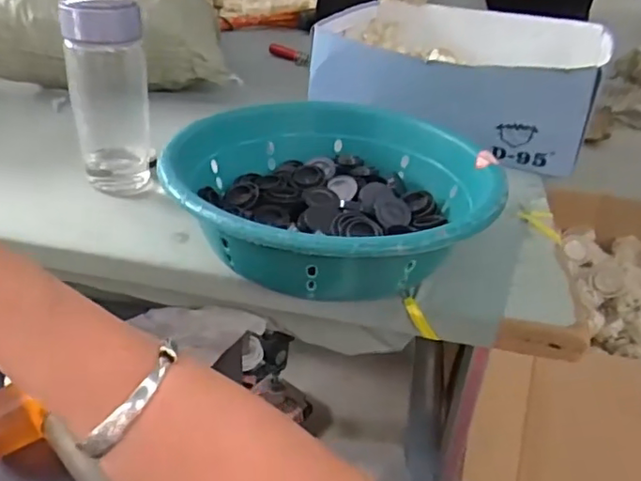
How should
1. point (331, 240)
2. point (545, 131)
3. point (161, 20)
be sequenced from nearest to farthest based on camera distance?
1. point (331, 240)
2. point (545, 131)
3. point (161, 20)

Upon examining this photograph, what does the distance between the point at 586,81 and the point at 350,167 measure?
25.9cm

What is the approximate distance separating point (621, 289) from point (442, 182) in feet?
2.671

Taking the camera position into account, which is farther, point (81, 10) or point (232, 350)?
point (232, 350)

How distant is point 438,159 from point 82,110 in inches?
12.91

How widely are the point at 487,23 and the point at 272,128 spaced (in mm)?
475

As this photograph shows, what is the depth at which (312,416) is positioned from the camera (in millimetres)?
1209

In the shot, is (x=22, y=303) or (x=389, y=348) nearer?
(x=22, y=303)

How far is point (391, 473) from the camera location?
3.012ft

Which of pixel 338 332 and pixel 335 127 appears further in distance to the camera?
pixel 338 332

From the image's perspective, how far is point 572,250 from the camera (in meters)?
1.270

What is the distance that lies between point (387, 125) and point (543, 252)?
17.9 cm

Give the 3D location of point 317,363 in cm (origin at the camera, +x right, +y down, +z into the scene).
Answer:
(-0.7, 28.5, 135.5)

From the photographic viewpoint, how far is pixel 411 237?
1.197 feet

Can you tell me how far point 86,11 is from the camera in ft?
1.581

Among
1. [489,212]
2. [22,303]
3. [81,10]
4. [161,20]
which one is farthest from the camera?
[161,20]

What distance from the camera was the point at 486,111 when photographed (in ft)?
2.099

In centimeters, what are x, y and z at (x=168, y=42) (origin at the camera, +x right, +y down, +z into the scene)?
(-20.2, -26.3, 75.9)

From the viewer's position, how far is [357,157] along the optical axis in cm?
56.7

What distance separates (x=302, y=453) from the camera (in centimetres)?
26.4

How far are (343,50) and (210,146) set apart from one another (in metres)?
0.265

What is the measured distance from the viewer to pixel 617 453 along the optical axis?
130.7 cm

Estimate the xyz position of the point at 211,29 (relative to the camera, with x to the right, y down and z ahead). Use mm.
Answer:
(-160, -309, 840)
